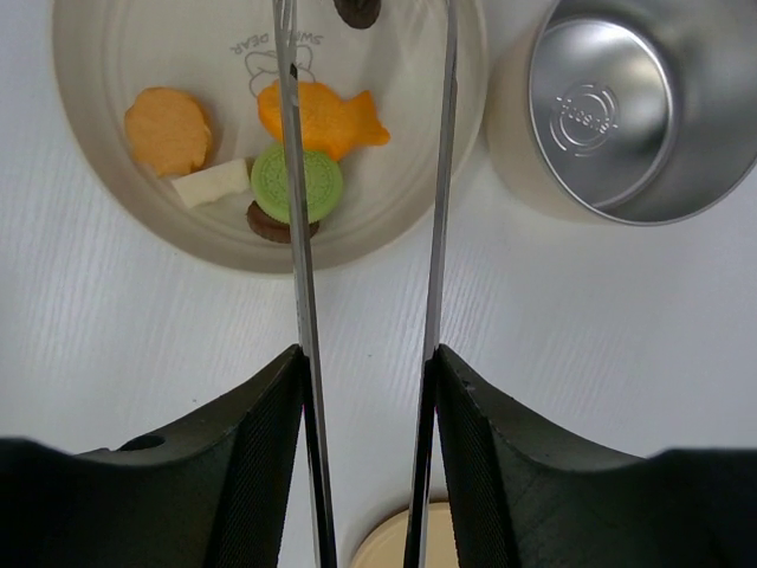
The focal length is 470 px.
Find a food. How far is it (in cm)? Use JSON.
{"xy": [169, 135], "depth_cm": 21.6}
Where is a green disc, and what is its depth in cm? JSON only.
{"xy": [324, 184], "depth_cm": 22.5}
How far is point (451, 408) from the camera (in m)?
0.114
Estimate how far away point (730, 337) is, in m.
0.286
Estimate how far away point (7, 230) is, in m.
0.234
